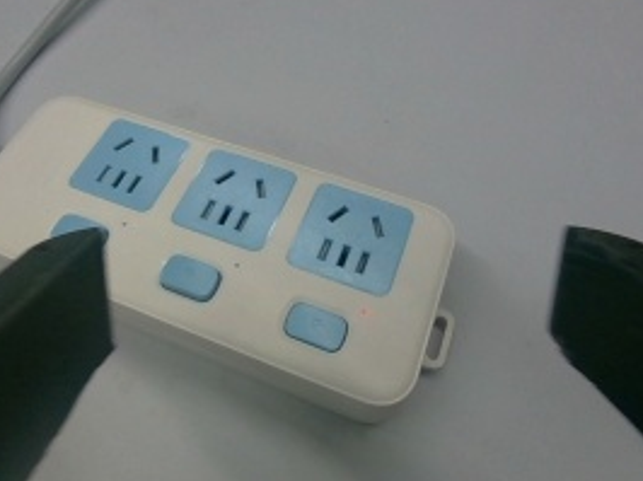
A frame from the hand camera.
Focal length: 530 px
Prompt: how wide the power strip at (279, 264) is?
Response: ~71 millimeters.

